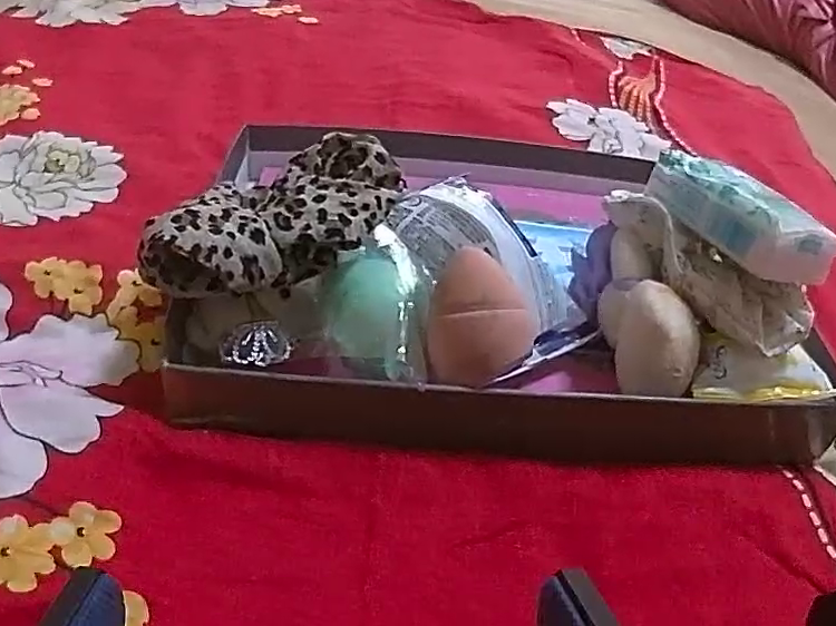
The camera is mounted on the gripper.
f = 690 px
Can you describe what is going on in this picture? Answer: A shallow, dark open box sits on a red cloth with a floral pattern. It holds a mix of small items, including a leopard-print fabric bow, egg-shaped sponge-like objects and several plastic packets. The tips of a gripper show at the bottom edge of the view.
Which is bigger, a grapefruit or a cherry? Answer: A grapefruit
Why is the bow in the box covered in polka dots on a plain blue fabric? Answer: The bow actually has a leopard print, with dark spots on a pale background.
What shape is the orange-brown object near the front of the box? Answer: Like an egg or teardrop
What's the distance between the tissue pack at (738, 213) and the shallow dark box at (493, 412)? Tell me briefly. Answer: roughly 12.6 cm
